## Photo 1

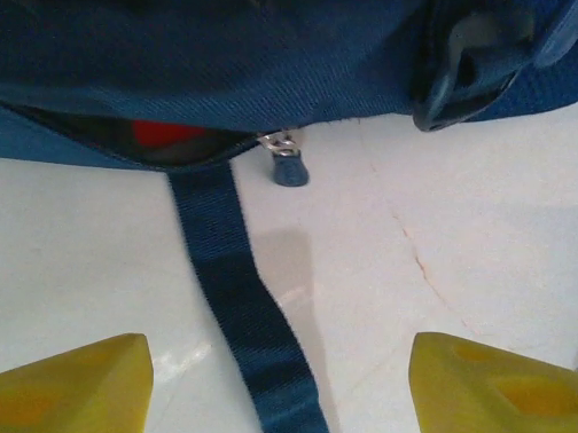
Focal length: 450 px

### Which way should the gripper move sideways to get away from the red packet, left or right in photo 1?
right

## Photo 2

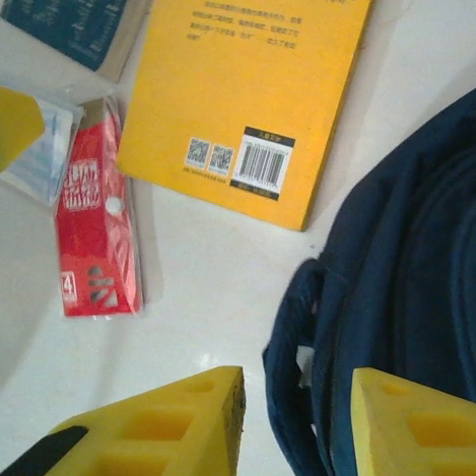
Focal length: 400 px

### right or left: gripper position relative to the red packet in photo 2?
right

